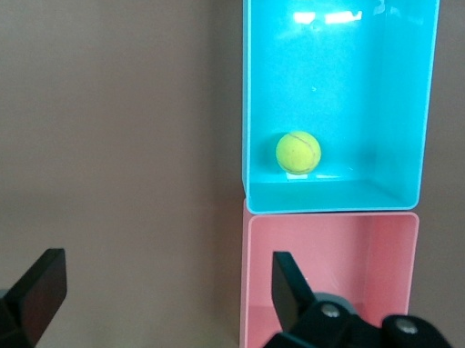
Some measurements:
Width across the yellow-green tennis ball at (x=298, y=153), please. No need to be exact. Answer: approximately 6 cm
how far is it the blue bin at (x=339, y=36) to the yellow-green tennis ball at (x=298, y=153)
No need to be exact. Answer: approximately 20 cm
